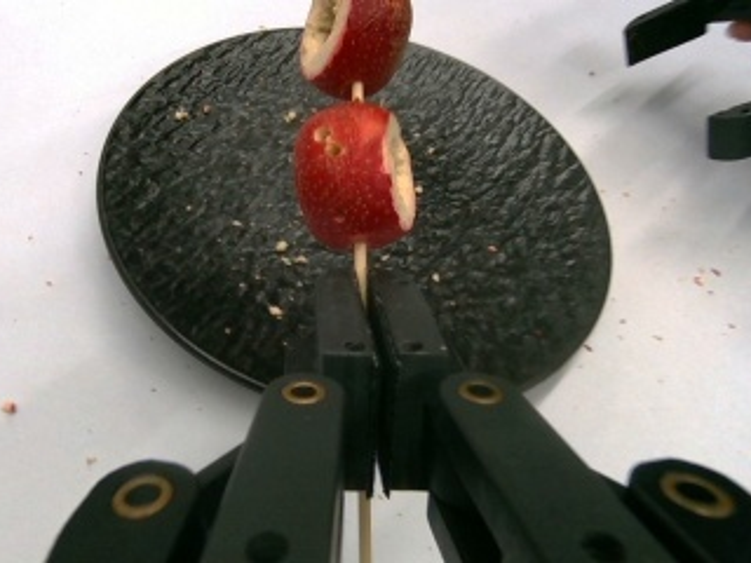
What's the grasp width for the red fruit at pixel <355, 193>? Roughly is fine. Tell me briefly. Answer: 2cm
